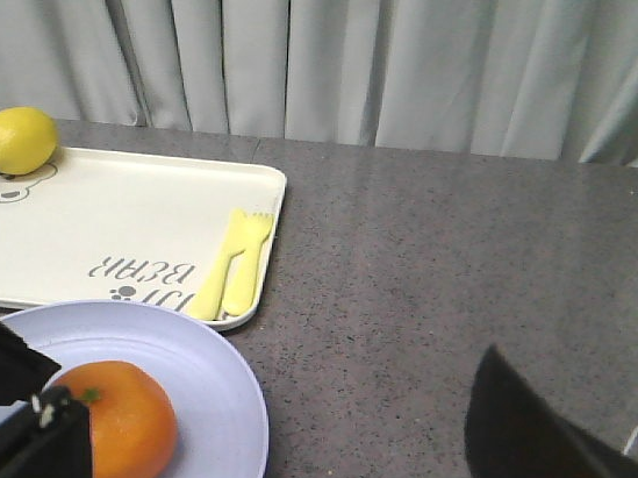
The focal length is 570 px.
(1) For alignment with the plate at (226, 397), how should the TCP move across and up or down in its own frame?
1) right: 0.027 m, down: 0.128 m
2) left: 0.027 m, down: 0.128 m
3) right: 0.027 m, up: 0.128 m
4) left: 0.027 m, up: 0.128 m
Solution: 2) left: 0.027 m, down: 0.128 m
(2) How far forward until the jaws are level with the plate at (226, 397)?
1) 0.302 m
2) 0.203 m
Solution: 2) 0.203 m
